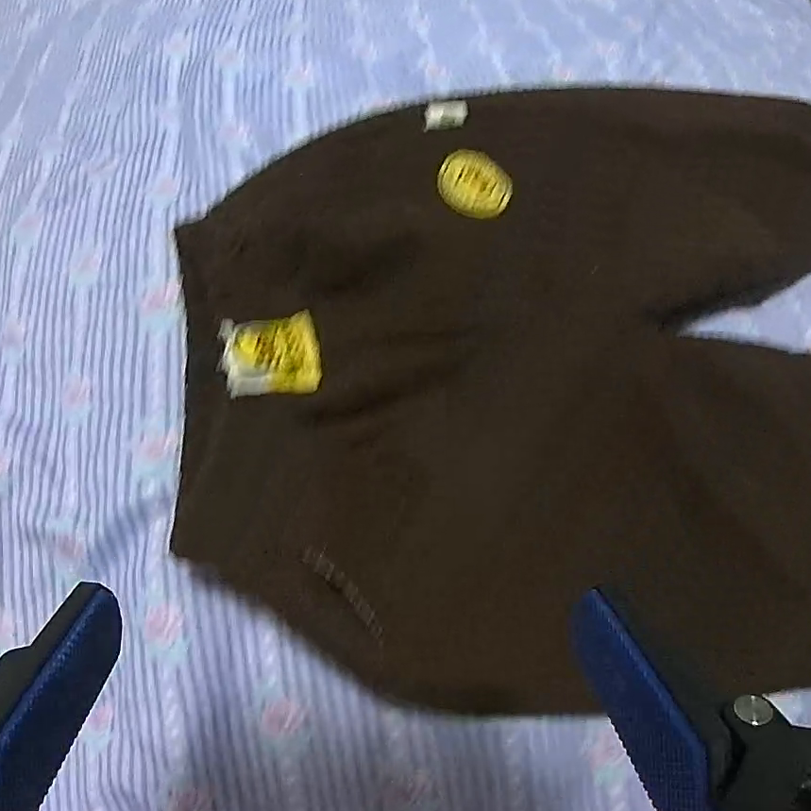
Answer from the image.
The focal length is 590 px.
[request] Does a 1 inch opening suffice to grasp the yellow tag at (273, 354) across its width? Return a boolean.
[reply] False
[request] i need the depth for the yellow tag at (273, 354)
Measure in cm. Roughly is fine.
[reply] 25 centimetres.
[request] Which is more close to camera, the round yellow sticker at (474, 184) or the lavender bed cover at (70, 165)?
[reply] The round yellow sticker.
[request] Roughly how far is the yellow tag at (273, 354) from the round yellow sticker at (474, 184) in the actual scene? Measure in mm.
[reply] 157 millimetres.
